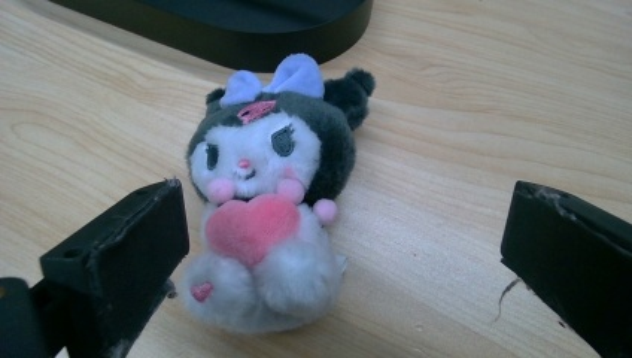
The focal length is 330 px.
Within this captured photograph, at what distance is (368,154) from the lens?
0.181m

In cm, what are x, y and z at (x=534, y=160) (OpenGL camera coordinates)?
(12.5, 1.1, -18.4)

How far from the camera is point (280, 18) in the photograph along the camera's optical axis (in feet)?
0.759

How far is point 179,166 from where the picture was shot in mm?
172

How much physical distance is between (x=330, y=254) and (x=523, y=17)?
0.257 meters

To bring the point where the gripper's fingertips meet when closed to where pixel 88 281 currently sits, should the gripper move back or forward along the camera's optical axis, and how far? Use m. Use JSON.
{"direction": "back", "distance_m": 0.055}

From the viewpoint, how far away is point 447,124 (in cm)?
19.4

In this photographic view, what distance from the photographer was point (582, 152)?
0.188 metres

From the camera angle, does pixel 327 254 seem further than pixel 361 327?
No

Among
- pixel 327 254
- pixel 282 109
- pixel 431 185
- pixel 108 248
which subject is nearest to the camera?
pixel 108 248

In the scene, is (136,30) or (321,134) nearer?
(321,134)

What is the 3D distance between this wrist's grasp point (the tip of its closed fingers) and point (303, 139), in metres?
0.027

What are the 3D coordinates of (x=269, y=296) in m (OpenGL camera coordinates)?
(-0.014, -0.035, -0.096)

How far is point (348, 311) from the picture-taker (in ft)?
0.462

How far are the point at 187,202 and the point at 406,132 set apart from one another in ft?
0.416

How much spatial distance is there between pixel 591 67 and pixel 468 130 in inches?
4.54

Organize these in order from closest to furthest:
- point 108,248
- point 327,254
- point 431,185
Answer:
point 108,248 < point 327,254 < point 431,185

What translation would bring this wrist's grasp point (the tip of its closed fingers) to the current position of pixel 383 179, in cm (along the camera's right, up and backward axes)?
(2.8, 0.6, -6.1)

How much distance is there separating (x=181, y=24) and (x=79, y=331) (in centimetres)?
18.6

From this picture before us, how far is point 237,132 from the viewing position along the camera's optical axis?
0.126 m

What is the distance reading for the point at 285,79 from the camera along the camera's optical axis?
0.146 m

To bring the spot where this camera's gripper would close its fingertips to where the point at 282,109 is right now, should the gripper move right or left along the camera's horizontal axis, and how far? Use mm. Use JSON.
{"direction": "left", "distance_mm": 22}

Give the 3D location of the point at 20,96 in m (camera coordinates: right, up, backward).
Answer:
(-0.176, 0.049, -0.192)

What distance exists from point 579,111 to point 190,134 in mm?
240

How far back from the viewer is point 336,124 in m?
0.130

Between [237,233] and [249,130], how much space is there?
0.041m
